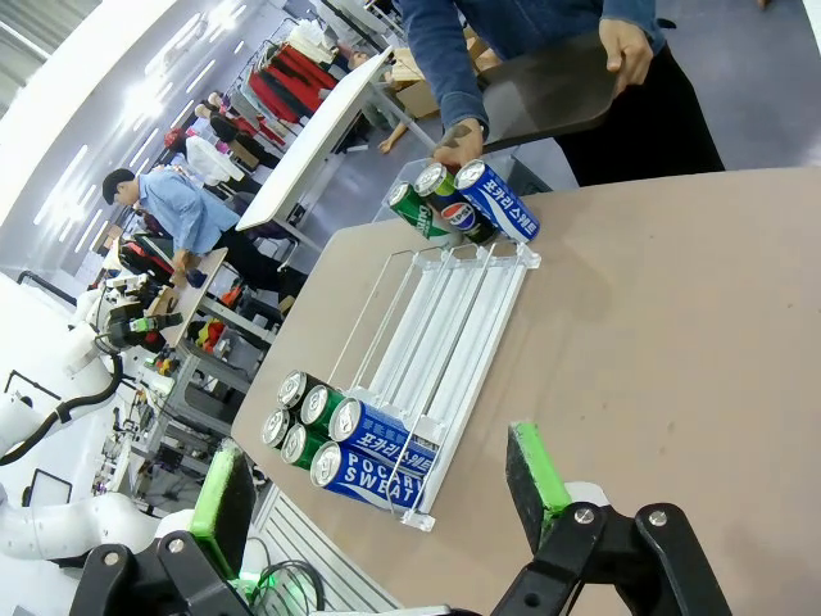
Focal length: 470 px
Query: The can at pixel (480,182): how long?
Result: 13.6 cm
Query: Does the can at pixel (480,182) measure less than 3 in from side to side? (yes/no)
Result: Yes
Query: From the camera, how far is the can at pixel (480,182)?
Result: 57.9 cm
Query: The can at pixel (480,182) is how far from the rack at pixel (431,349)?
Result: 24.2 cm
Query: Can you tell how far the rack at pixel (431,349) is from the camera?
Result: 66.5 cm
